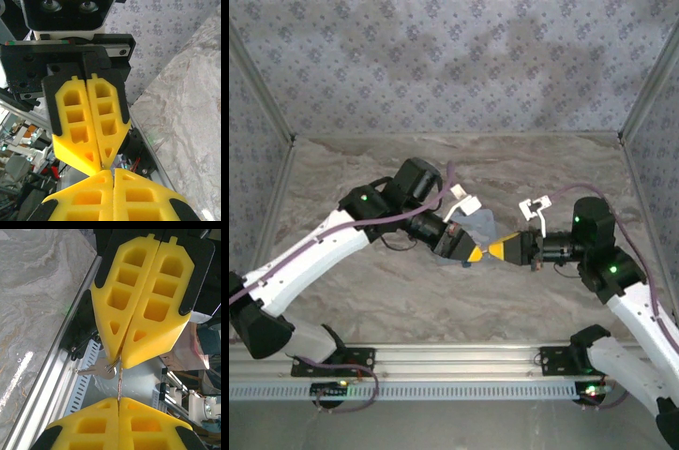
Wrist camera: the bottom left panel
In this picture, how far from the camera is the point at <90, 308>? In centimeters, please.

47.8 centimeters

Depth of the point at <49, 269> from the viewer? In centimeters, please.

44.5 centimeters

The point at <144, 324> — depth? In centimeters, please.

8.3 centimeters

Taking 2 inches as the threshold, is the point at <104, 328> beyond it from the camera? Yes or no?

yes

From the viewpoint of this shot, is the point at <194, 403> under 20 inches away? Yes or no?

no

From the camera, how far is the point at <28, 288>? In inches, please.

15.5 inches

